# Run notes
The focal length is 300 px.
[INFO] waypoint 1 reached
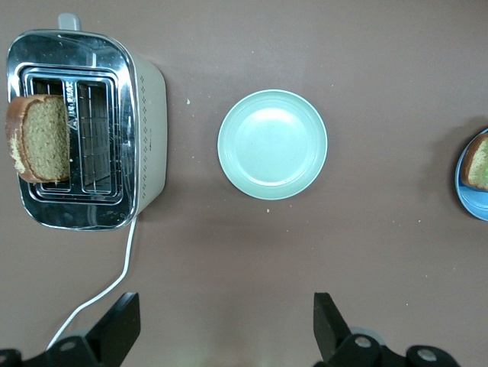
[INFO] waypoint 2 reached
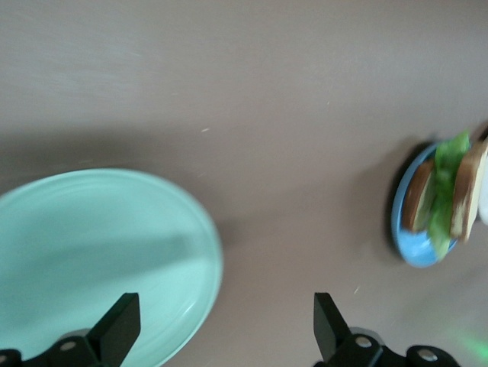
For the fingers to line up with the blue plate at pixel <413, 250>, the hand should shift 27 cm to the right.
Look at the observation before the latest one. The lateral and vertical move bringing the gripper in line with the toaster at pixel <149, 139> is 13 cm to the left and 11 cm up.
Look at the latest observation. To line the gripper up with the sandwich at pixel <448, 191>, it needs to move 25 cm to the right.
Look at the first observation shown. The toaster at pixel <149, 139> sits 42 cm from the camera.
